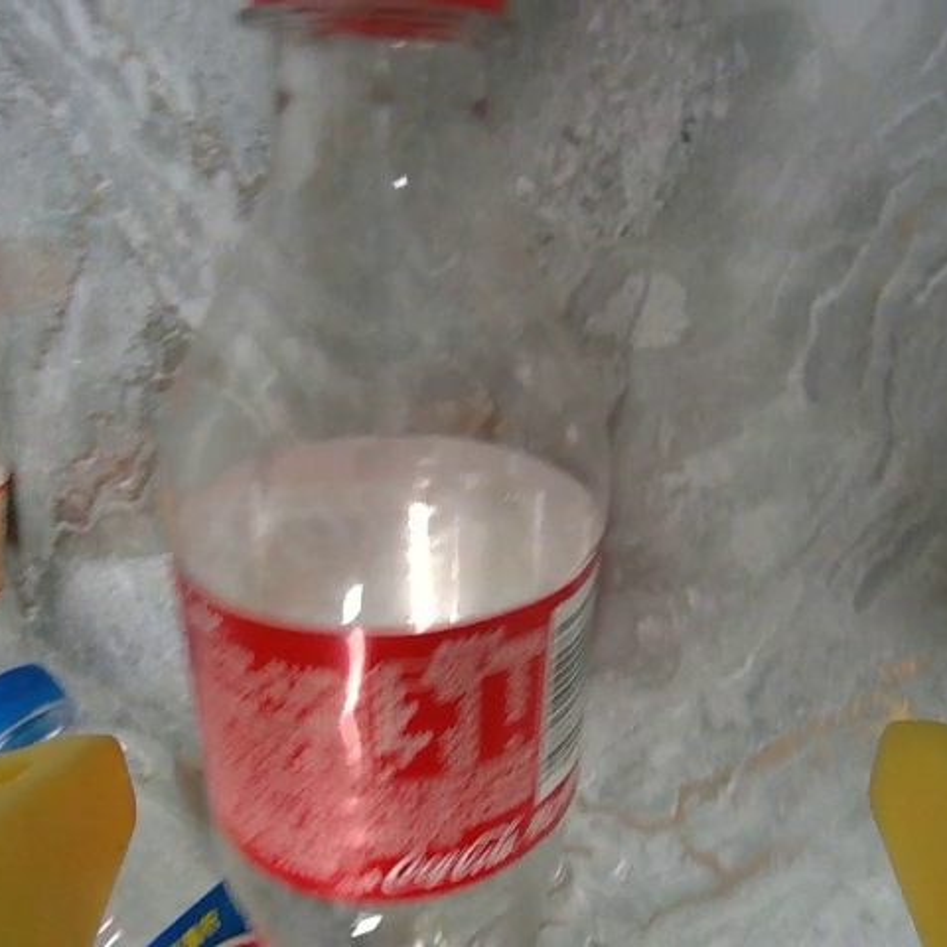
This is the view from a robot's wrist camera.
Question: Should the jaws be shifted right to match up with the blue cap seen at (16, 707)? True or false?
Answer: false

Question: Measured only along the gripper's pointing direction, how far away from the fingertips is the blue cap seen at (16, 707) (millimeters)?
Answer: around 114 mm

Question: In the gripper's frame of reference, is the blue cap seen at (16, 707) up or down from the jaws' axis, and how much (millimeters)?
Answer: 94 mm down

